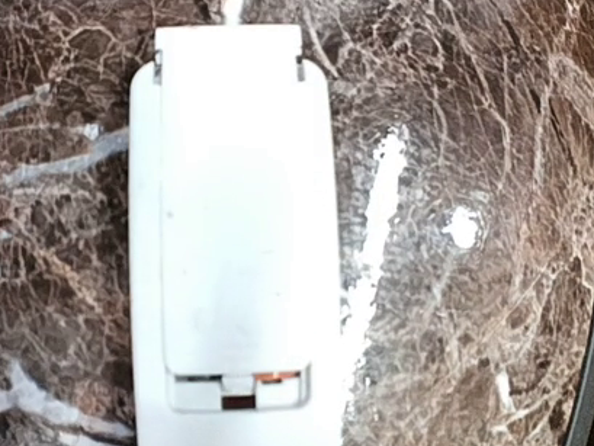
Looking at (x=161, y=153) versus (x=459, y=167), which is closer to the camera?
(x=161, y=153)

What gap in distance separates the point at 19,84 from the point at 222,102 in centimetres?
5.2

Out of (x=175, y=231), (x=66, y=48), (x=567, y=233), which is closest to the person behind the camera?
(x=175, y=231)

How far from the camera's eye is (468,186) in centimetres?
11.6

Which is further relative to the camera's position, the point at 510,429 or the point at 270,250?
the point at 510,429

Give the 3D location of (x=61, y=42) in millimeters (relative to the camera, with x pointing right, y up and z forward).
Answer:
(-53, 42, 100)

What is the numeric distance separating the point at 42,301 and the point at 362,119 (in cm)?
8.1

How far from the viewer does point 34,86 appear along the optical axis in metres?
0.098

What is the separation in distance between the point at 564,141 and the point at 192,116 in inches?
4.03

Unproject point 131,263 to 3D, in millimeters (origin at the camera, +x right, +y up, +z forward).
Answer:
(-27, -7, 79)

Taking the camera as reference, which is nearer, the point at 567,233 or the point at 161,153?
the point at 161,153

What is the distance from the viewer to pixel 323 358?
8.1 centimetres

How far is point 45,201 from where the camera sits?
0.096 metres

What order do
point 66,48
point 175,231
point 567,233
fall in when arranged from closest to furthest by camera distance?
point 175,231 → point 66,48 → point 567,233

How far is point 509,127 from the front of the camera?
4.77 inches

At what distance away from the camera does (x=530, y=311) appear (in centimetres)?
11.7

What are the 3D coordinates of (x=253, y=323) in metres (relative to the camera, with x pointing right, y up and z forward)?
(-0.007, -0.016, 0.079)

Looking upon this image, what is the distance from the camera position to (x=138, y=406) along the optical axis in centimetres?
7.6

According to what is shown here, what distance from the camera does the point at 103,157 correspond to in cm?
9.9

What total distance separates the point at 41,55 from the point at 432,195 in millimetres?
96

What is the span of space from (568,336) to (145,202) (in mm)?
111

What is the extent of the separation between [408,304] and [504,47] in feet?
0.246

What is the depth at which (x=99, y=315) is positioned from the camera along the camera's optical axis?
0.313ft
